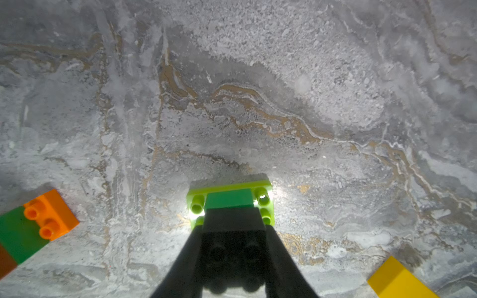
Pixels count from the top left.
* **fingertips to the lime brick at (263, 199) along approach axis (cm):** 2.4
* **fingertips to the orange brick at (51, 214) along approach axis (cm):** 2.0
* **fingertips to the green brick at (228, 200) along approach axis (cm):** 1.6
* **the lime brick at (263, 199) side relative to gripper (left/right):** right
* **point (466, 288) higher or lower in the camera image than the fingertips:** lower
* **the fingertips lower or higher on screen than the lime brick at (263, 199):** lower
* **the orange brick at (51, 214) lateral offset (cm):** left 12.8
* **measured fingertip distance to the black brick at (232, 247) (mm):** 16
